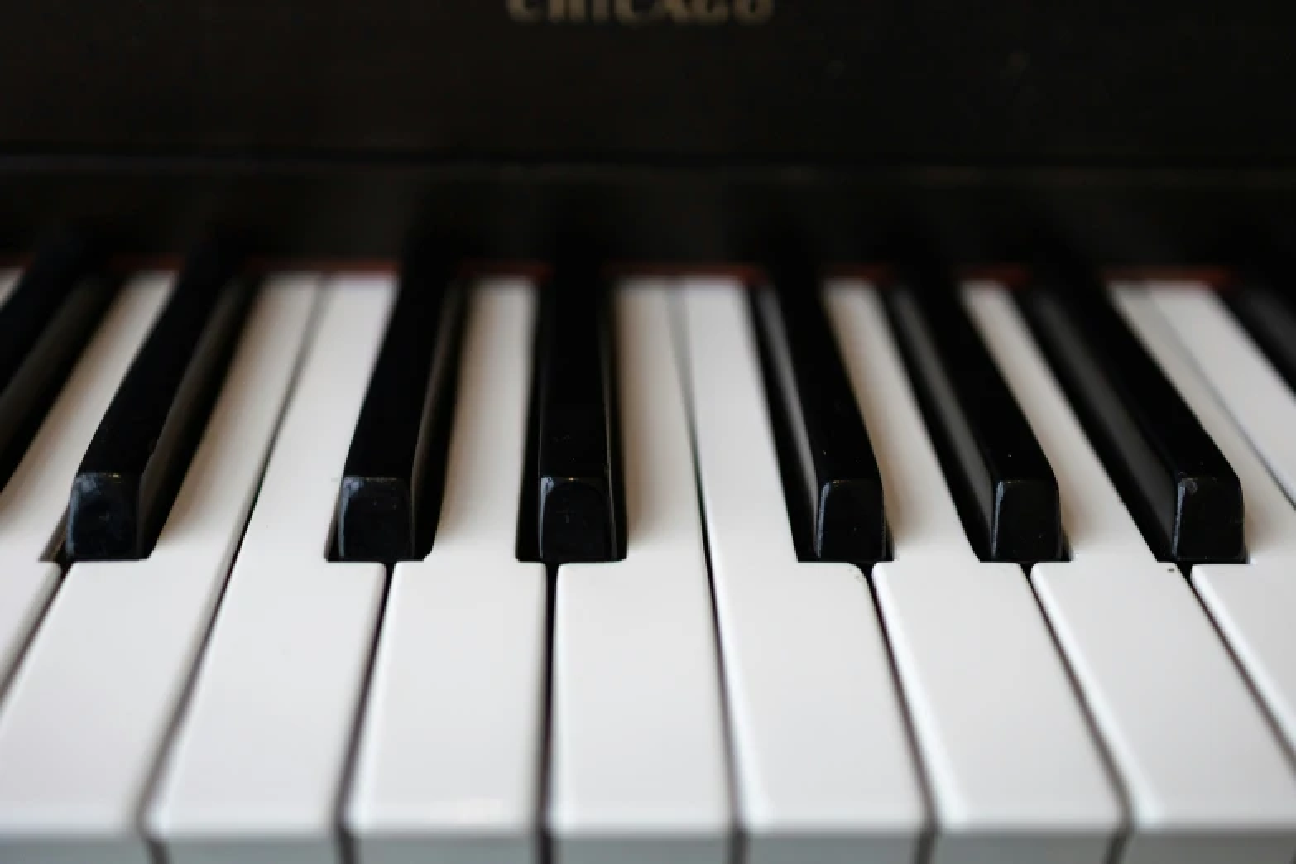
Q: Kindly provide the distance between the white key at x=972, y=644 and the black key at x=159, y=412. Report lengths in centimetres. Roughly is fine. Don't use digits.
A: thirteen centimetres
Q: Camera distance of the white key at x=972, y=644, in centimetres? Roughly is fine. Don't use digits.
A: twenty-six centimetres
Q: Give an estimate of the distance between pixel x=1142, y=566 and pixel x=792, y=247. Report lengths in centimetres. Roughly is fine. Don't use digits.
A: ten centimetres
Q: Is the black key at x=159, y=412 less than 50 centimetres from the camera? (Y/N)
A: Y
